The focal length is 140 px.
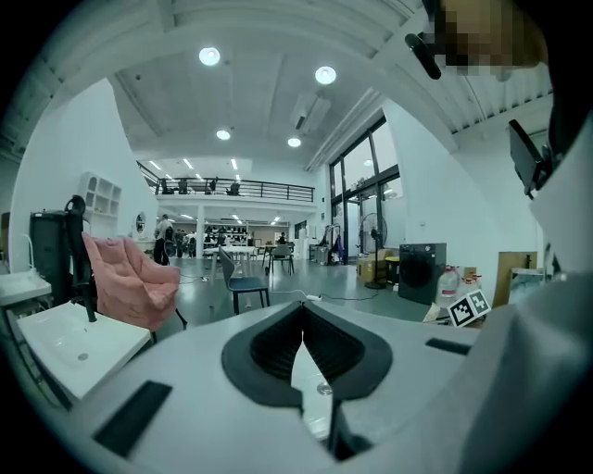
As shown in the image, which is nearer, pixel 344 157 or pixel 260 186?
pixel 344 157

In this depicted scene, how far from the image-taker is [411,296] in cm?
158.4

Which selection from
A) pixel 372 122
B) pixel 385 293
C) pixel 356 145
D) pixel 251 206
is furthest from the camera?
pixel 251 206

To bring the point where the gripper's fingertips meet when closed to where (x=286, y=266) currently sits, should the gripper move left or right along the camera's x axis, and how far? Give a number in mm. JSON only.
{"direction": "left", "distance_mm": 404}

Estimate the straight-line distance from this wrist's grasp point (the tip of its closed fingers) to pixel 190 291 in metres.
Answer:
2.616

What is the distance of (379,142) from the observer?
325.5 cm

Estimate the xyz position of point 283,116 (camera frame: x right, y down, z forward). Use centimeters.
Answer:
(-59.8, -448.5, 432.7)

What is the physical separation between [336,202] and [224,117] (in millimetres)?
5533

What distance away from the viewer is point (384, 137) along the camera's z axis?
3044mm

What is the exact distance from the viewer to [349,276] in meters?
3.223

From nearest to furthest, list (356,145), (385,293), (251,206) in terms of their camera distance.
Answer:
(385,293) → (356,145) → (251,206)

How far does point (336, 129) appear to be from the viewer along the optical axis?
3.836 m

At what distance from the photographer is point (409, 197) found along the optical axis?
2.338 meters

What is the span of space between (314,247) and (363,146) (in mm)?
4075

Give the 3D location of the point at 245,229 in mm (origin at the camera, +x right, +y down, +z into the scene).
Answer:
(-2403, -242, 6000)

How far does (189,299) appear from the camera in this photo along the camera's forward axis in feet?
5.113

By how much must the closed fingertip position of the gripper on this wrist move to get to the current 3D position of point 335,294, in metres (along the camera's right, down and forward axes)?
(0.585, 0.918, 1.988)

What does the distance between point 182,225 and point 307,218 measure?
662.4 cm

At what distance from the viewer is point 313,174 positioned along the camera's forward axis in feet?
22.068

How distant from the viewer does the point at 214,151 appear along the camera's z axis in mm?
5451

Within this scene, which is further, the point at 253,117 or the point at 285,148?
the point at 285,148

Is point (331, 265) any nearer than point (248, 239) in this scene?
Yes

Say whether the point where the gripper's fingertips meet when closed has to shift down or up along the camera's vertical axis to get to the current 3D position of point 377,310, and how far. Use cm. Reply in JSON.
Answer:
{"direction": "down", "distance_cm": 90.3}

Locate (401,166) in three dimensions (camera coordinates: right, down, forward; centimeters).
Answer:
(219.7, -146.7, 241.5)

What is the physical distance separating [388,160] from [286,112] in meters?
3.956

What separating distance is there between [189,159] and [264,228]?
18.198ft

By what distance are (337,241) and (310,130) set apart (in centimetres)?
441.6
